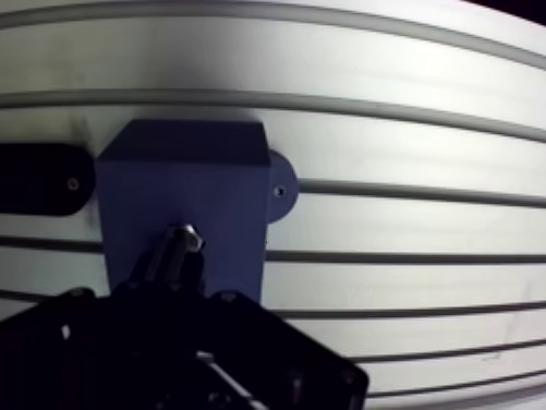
Input: How far back from the lens is the spot at pixel column 264, row 58?
Output: 8.5 inches
Input: Less than 5 inches between the lens and the spot at pixel column 295, row 87? Reply YES or NO.
Output: NO
Input: Farther one, the spot at pixel column 531, row 103 or the spot at pixel column 259, row 275?
Output: the spot at pixel column 531, row 103
Input: Let me know the depth of the spot at pixel column 250, row 109.
Output: 8.9 inches
Input: I'm wondering how far the spot at pixel column 250, row 109 is from the spot at pixel column 264, row 58.
Output: 1.2 inches
Input: I need the actual distance from the spot at pixel column 531, row 103 to the spot at pixel column 295, row 87, not the on-screen one.
Output: 6.3 inches
Input: Camera-to-spot at pixel column 536, row 75 range?
Output: 8.9 inches
Input: From where this photo was taken, how far away is the spot at pixel column 474, row 108?
Output: 9.2 inches
